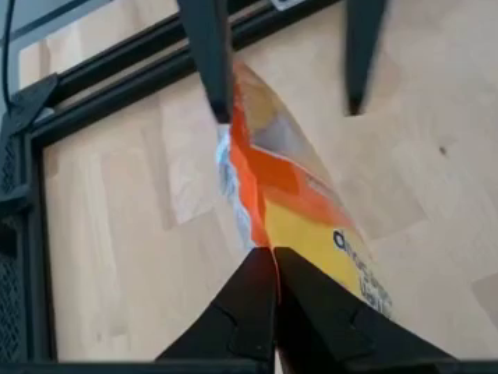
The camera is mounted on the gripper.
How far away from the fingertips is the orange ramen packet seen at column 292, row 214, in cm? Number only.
1.5
